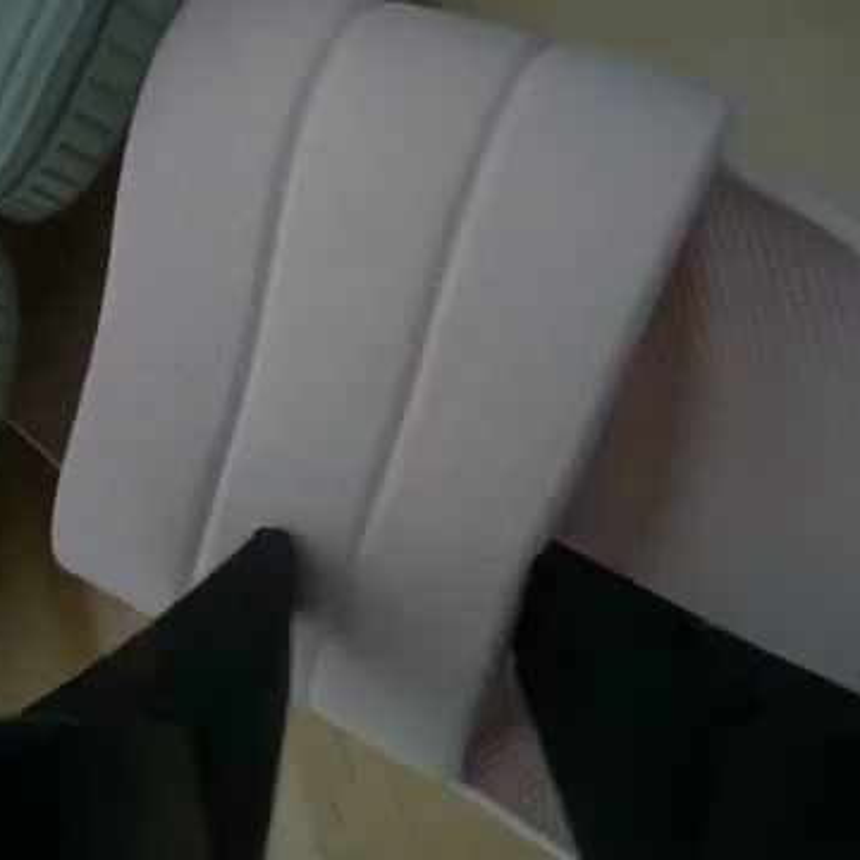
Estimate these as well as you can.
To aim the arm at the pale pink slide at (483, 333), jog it 0.7 centimetres to the right and 3.7 centimetres up.
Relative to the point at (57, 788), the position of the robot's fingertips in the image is higher.
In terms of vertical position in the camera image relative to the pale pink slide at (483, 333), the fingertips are further down.
